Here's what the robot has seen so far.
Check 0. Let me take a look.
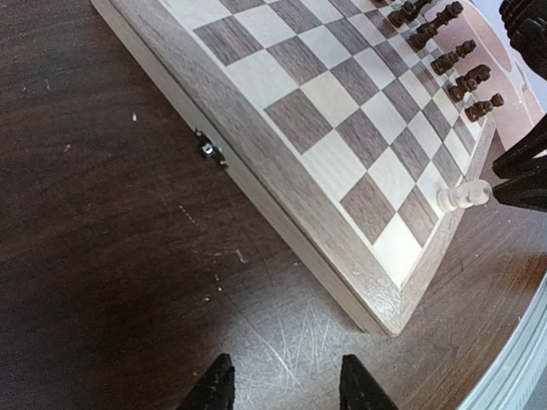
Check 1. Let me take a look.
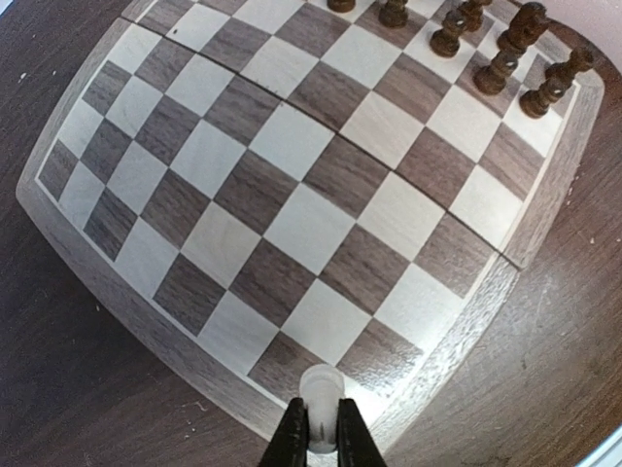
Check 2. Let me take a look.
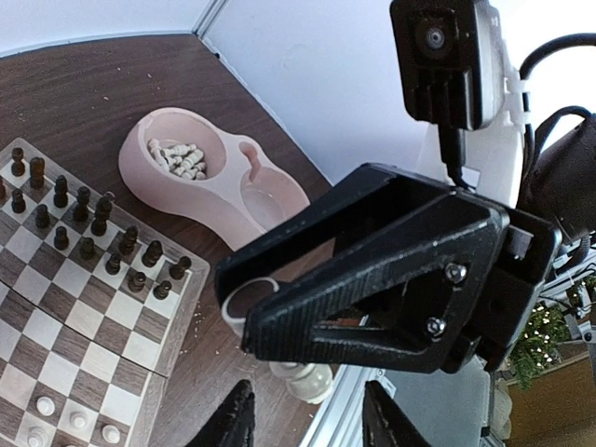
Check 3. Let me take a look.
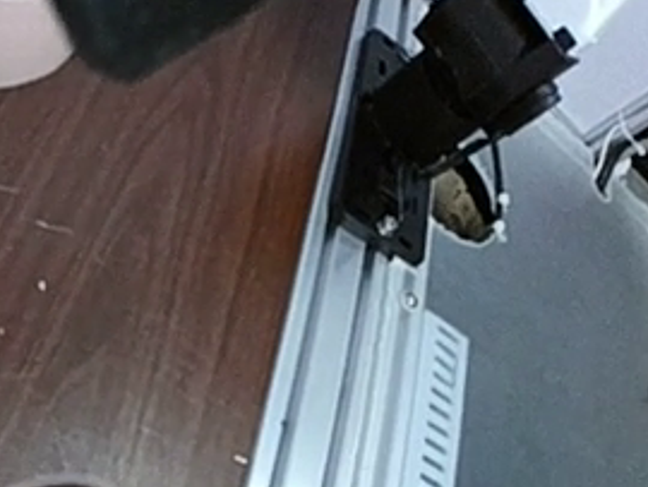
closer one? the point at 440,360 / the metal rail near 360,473 Looks like the metal rail near 360,473.
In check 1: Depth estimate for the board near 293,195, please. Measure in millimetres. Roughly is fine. 146 millimetres or so.
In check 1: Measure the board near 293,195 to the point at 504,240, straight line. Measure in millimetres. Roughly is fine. Just about 102 millimetres.
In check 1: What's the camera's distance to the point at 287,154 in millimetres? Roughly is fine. The camera is 146 millimetres from the point at 287,154.
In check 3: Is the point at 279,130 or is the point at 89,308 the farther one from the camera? The point at 279,130 is the more distant one.
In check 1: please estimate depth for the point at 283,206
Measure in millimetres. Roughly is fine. Roughly 146 millimetres.
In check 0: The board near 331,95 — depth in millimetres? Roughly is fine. 169 millimetres, roughly.
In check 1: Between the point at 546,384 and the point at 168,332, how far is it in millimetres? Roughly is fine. approx 224 millimetres
